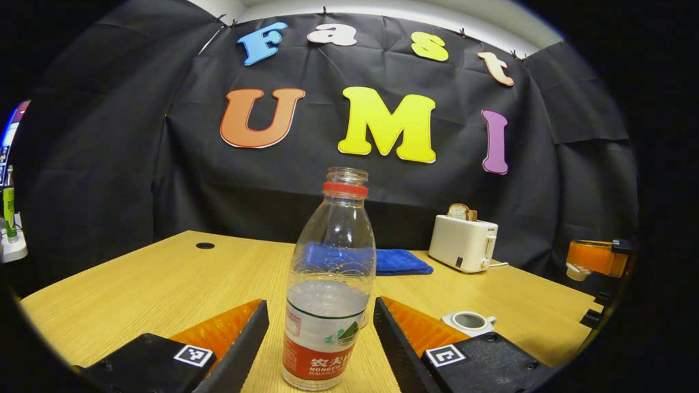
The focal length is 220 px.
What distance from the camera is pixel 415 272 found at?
1.568 ft

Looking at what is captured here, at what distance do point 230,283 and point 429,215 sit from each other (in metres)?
0.634

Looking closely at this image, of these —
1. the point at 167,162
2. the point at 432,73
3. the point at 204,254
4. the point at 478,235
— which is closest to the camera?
the point at 204,254

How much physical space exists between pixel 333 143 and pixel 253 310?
2.030ft

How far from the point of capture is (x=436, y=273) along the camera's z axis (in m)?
0.491

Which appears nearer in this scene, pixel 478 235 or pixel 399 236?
pixel 478 235

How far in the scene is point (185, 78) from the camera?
593 mm

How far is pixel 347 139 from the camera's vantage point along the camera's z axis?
671 millimetres

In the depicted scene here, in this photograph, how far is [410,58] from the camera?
735 millimetres

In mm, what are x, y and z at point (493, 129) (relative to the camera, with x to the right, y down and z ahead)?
(621, -335, 745)

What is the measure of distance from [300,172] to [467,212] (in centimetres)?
52.5

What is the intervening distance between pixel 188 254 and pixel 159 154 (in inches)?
19.75

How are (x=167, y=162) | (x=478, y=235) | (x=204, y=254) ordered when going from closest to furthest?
1. (x=204, y=254)
2. (x=478, y=235)
3. (x=167, y=162)

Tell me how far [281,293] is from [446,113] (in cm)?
85.1

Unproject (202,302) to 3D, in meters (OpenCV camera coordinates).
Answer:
(-0.204, 0.167, 0.219)

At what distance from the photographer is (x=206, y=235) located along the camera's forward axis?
22.37 inches

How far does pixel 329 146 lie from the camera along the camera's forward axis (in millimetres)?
665

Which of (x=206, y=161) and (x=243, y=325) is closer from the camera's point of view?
(x=243, y=325)

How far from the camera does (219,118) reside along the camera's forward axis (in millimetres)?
630

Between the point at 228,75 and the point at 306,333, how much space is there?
953 millimetres

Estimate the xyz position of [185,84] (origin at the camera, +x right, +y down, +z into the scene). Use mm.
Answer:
(-647, -554, 593)

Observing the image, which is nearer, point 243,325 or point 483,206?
point 243,325

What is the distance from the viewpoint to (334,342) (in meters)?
0.106
